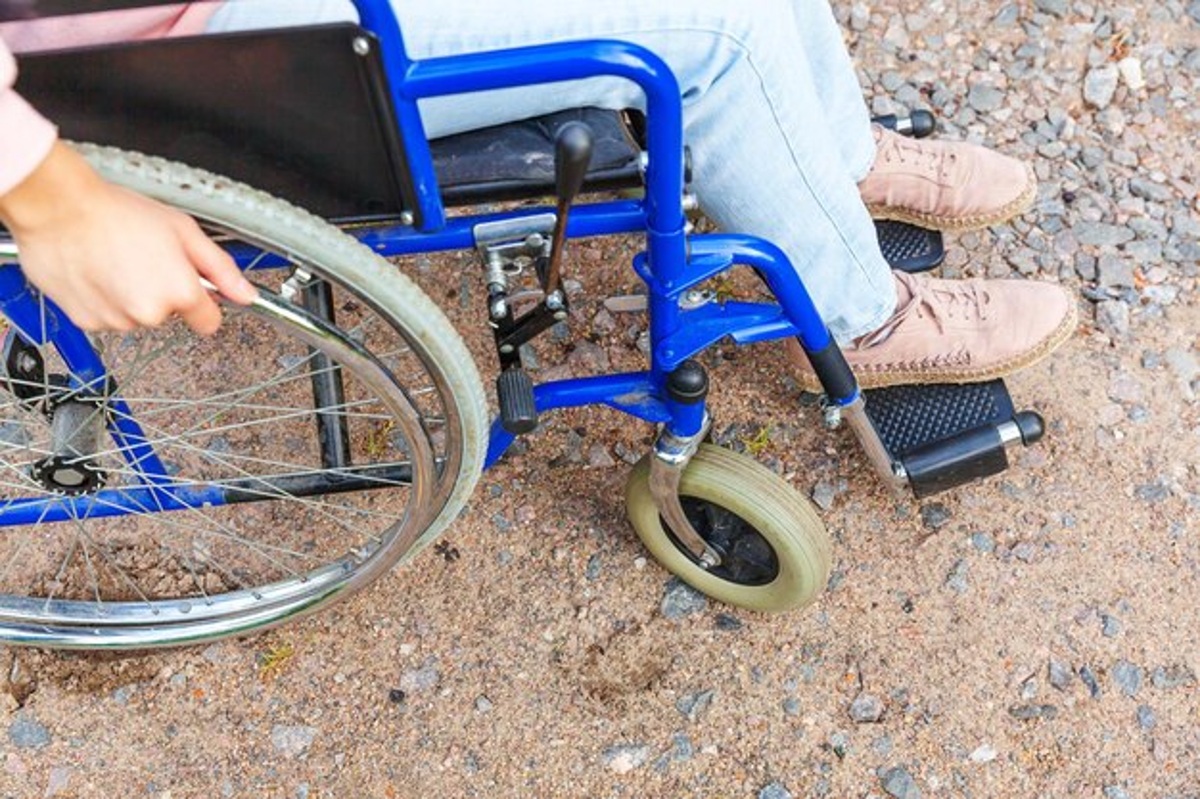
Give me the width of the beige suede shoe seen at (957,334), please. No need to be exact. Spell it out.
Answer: ten centimetres
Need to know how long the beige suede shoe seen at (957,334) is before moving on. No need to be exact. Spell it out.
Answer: twenty-nine centimetres
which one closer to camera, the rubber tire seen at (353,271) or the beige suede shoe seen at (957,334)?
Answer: the rubber tire
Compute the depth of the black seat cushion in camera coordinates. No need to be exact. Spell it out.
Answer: one hundred fifty-two centimetres
